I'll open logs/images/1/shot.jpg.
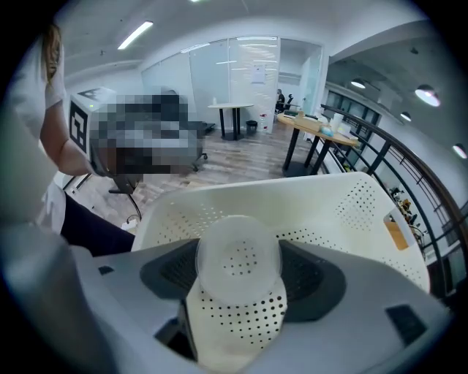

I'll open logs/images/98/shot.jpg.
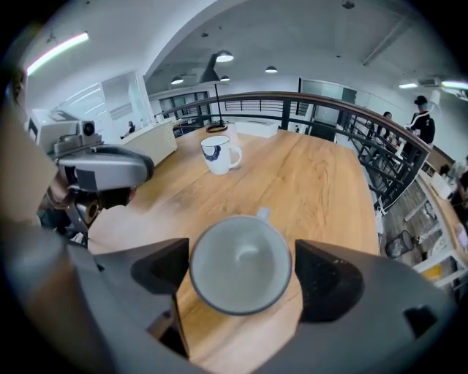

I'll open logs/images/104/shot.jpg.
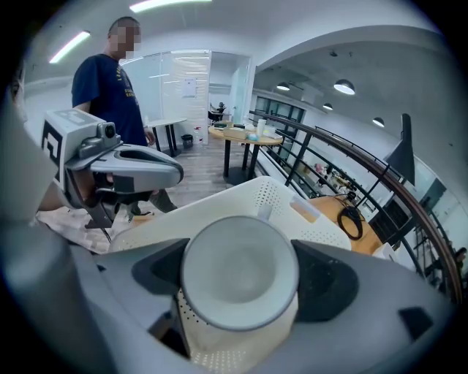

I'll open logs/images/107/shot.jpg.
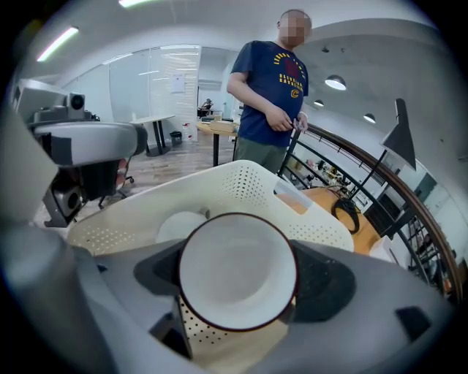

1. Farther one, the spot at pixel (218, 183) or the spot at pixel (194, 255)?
The spot at pixel (218, 183)
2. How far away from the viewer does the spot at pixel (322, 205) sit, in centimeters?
36.4 centimeters
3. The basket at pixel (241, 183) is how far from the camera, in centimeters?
24.8 centimeters
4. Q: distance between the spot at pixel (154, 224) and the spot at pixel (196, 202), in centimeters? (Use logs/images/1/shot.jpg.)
5.2 centimeters
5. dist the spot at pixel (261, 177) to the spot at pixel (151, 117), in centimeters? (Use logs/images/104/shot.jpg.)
315.6 centimeters
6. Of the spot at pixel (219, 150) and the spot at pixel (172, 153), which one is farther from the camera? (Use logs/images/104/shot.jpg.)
The spot at pixel (219, 150)
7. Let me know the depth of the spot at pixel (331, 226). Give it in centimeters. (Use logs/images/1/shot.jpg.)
20.5 centimeters
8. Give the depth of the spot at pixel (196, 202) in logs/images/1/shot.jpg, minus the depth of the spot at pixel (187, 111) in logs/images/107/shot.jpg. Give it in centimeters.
-199.3 centimeters
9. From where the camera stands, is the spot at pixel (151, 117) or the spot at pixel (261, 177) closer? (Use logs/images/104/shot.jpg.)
The spot at pixel (261, 177)
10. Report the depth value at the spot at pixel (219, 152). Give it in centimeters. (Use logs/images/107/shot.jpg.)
231.9 centimeters
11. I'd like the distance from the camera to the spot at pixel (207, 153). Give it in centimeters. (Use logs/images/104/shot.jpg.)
234.9 centimeters
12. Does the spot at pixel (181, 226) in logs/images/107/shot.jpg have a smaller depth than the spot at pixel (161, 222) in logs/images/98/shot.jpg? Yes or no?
Yes
